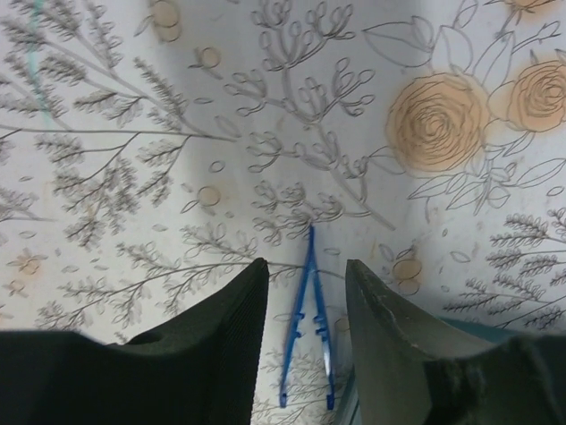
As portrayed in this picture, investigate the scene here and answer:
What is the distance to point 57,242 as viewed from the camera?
18.0cm

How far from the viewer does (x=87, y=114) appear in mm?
156

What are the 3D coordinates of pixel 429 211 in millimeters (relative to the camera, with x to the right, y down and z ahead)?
(62, 0, 161)

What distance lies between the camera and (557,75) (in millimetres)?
135

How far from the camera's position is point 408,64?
13.9cm

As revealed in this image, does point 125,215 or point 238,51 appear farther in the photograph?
point 125,215

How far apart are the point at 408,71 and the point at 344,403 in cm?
16.6

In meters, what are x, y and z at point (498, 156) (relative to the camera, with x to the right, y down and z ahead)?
(0.086, -0.023, 0.149)

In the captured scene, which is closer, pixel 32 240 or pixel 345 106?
pixel 345 106

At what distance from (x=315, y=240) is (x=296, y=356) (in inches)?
2.68

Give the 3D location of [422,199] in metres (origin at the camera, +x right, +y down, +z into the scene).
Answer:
(0.059, -0.005, 0.159)

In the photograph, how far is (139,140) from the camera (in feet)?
0.520

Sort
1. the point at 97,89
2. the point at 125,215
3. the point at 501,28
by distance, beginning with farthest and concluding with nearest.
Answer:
1. the point at 125,215
2. the point at 97,89
3. the point at 501,28

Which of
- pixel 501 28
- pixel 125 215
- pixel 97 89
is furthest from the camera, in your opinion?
pixel 125 215

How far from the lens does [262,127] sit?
0.152 metres

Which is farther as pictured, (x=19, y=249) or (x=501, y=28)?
(x=19, y=249)

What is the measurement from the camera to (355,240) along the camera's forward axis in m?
0.169

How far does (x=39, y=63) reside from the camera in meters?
0.150

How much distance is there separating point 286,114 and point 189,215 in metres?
0.061

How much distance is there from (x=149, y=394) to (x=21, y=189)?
15.9 centimetres

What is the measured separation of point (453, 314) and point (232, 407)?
13.8 cm

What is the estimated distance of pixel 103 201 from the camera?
0.171 metres

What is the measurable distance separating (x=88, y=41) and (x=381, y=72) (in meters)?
0.107
